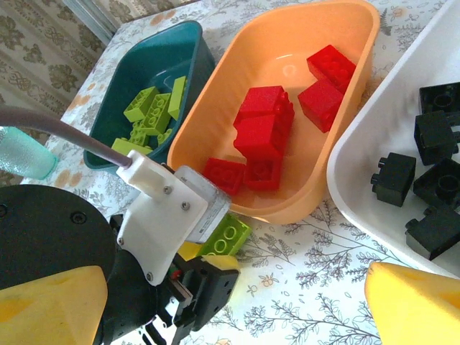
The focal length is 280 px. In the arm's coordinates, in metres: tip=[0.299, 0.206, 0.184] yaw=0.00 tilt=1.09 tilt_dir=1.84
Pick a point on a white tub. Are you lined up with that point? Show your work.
White tub: at (366, 158)
Spot straight below the gripper: (332, 321)
Gap right in the picture ≈ 0.059 m
Gap up in the picture ≈ 0.122 m
Picture right, in the arm's axes = (cos(yaw), sin(yaw)) = (cos(0.00), sin(0.00)) = (1.000, 0.000)
Picture up, in the arm's axes = (-sin(yaw), cos(yaw)) = (0.000, 1.000)
Move = gap right · picture right + gap up · picture up = 0.059 · (1.000, 0.000) + 0.122 · (0.000, 1.000) = (0.059, 0.122) m
New position = tip + move = (0.299, 0.206) + (0.059, 0.122) = (0.358, 0.328) m
Length of the move = √(0.059² + 0.122²) = 0.136 m
Lined up (within 0.02 m)? 0.136 ≥ 0.02, so no
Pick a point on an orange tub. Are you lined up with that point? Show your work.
Orange tub: at (288, 42)
Spot straight below the gripper: (332, 321)
Gap right in the picture ≈ 0.016 m (as if seen from straight overhead; perspective puts the point's pixel left of the landing spot)
Gap up in the picture ≈ 0.309 m
Picture right, in the arm's axes = (cos(yaw), sin(yaw)) = (cos(0.00), sin(0.00)) = (1.000, 0.000)
Picture up, in the arm's axes = (-sin(yaw), cos(yaw)) = (0.000, 1.000)
Move = gap right · picture right + gap up · picture up = 0.016 · (1.000, 0.000) + 0.309 · (0.000, 1.000) = (0.016, 0.309) m
New position = tip + move = (0.299, 0.206) + (0.016, 0.309) = (0.315, 0.515) m
Length of the move = √(0.016² + 0.309²) = 0.309 m
Lined up (within 0.02 m)? 0.309 ≥ 0.02, so no
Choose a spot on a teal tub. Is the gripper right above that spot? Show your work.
Teal tub: at (169, 50)
Spot straight below the gripper: (332, 321)
Gap right in the picture ≈ -0.171 m
Gap up in the picture ≈ 0.401 m
Picture right, in the arm's axes = (cos(yaw), sin(yaw)) = (cos(0.00), sin(0.00)) = (1.000, 0.000)
Picture up, in the arm's axes = (-sin(yaw), cos(yaw)) = (0.000, 1.000)
Move = gap right · picture right + gap up · picture up = -0.171 · (1.000, 0.000) + 0.401 · (0.000, 1.000) = (-0.171, 0.401) m
New position = tip + move = (0.299, 0.206) + (-0.171, 0.401) = (0.128, 0.607) m
Length of the move = √((-0.171)² + 0.401²) = 0.436 m
Lined up (within 0.02 m)? 0.436 ≥ 0.02, so no
